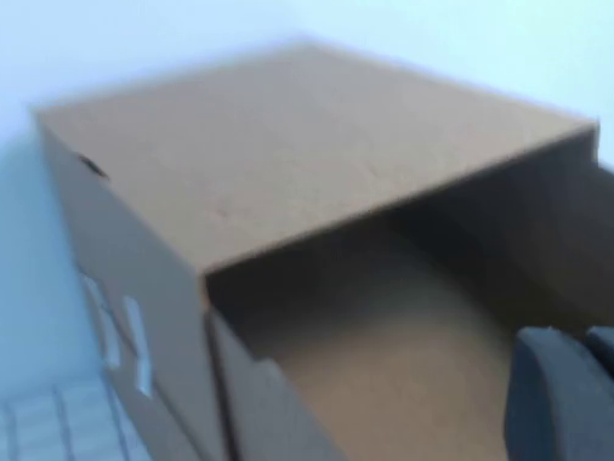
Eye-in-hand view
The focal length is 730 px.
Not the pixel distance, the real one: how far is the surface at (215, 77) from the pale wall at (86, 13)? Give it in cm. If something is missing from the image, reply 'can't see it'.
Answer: 11.4 centimetres.
